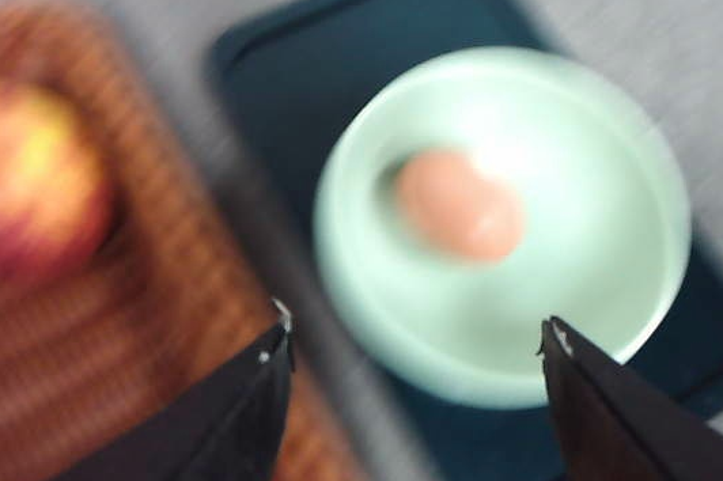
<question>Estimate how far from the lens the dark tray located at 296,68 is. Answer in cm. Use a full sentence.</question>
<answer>The camera sees the dark tray located at 296,68 at a depth of 31.2 cm.</answer>
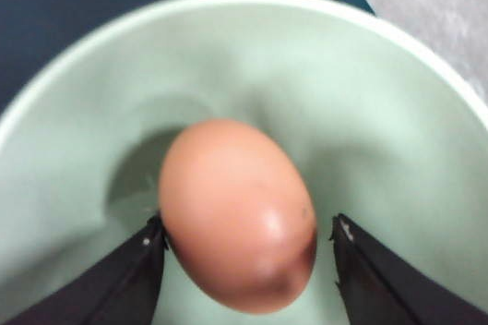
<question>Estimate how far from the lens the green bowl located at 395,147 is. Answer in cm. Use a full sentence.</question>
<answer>The camera sees the green bowl located at 395,147 at a depth of 13.0 cm.</answer>
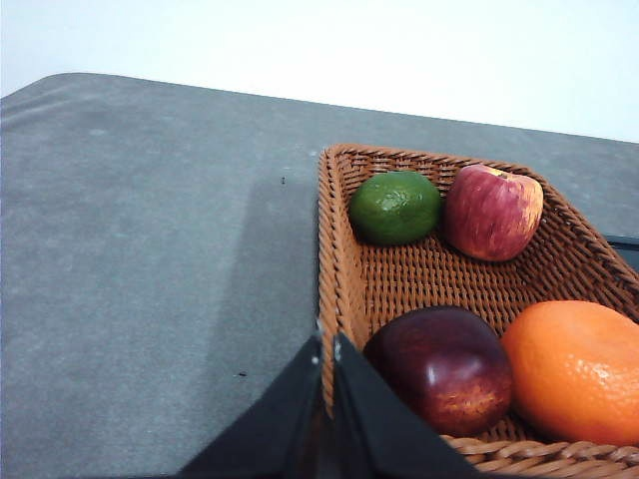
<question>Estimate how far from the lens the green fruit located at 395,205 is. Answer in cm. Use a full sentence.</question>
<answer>The camera sees the green fruit located at 395,205 at a depth of 33.5 cm.</answer>
